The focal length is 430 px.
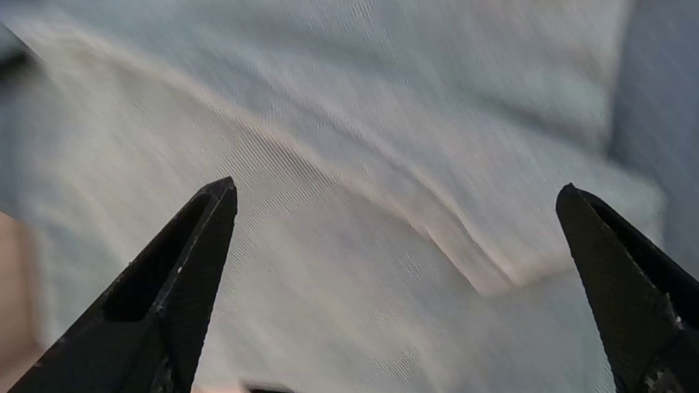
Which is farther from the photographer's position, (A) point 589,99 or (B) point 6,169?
(B) point 6,169

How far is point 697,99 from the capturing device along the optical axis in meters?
0.162

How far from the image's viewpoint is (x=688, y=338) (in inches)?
2.60

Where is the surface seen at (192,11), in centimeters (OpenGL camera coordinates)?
(-7.8, 9.2, -21.4)

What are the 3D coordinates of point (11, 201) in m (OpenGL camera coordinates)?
(-0.272, -0.004, -0.351)

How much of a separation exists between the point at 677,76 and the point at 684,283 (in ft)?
0.420

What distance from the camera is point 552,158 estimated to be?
0.622ft

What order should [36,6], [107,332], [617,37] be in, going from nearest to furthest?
1. [107,332]
2. [617,37]
3. [36,6]

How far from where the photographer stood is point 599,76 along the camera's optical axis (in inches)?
6.80

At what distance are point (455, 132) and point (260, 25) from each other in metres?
0.107

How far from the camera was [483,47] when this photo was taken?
18.3 cm

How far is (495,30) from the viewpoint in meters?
0.178

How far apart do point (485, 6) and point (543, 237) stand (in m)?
0.106

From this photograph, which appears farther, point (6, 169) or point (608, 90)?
point (6, 169)

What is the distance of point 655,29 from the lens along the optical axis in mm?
161

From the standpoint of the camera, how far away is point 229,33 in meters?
0.213

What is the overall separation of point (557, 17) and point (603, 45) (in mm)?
22

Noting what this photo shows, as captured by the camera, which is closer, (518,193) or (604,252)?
(604,252)

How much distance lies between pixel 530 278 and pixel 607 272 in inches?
4.94

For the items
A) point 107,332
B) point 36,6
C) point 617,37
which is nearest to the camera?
point 107,332

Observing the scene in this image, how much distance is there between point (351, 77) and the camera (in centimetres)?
20.0

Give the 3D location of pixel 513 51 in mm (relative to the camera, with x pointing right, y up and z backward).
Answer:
(71, 62, -181)

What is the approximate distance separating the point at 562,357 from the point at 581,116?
123 millimetres
